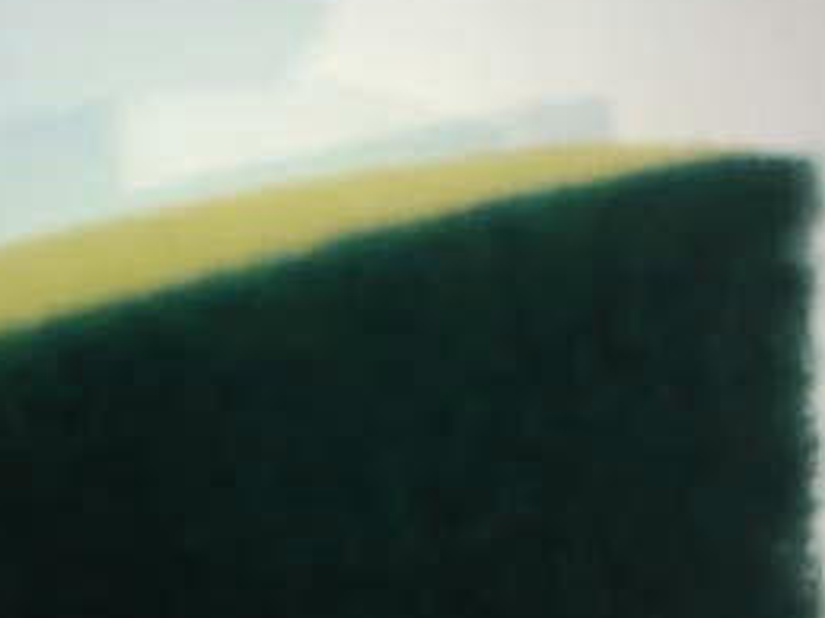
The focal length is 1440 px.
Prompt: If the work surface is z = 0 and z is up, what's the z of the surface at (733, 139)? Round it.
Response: Around 0 inches.

